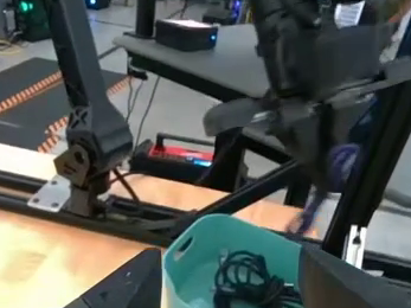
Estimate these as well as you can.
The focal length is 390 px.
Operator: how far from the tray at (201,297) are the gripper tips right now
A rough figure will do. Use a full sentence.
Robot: Right now, the tray at (201,297) is 387 mm from the gripper tips.
